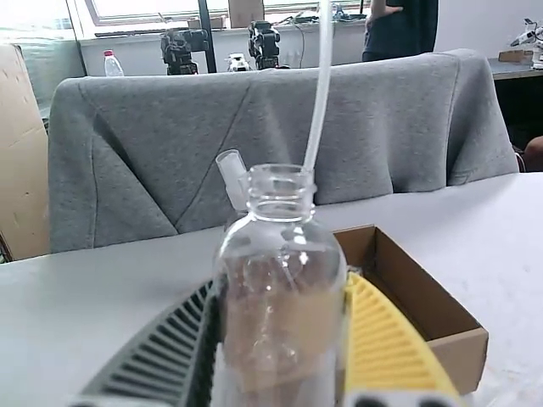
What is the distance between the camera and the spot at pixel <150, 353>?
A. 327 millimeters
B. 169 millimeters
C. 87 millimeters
C. 87 millimeters
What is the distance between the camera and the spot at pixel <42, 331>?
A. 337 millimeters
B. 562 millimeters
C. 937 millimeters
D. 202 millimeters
A. 337 millimeters
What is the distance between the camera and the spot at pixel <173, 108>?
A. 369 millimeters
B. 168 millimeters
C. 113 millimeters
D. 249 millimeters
A. 369 millimeters
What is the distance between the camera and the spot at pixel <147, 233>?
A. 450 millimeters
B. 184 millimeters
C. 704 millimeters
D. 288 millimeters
A. 450 millimeters
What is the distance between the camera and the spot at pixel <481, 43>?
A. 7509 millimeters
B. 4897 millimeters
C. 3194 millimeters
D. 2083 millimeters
D. 2083 millimeters
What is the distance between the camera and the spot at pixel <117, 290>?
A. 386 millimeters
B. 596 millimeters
A. 386 millimeters
